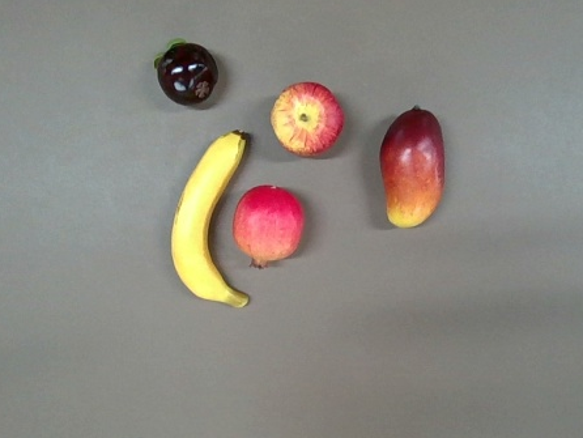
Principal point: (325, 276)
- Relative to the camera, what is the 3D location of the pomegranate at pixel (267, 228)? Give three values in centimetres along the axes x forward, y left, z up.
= (50.7, 5.8, 4.8)
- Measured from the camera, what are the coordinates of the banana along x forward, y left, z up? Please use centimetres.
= (54.7, 13.8, 0.5)
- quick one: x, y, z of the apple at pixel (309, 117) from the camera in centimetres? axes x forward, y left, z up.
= (49.5, 1.6, 15.6)
